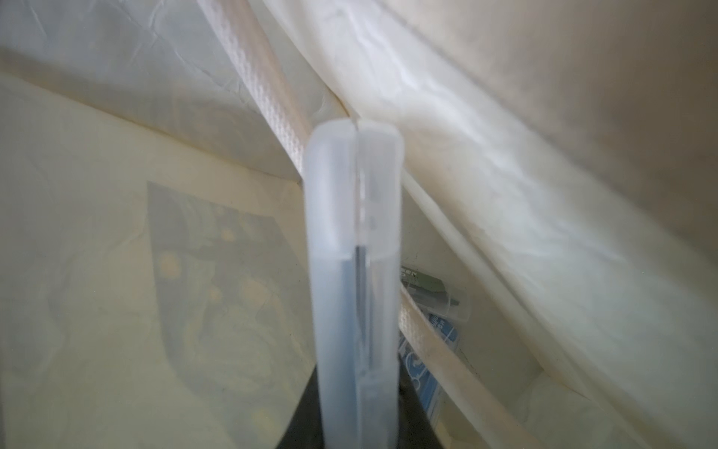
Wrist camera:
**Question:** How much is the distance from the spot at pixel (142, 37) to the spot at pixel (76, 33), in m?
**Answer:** That's roughly 0.023 metres.

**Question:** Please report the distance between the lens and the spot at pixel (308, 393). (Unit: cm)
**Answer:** Close to 7.4 centimetres.

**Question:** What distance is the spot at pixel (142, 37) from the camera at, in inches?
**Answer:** The depth is 4.9 inches.

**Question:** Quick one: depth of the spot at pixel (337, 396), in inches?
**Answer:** 2.4 inches, roughly.

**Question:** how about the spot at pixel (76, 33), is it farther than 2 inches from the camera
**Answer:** yes

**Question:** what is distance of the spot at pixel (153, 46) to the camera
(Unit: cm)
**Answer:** 12.9 centimetres.

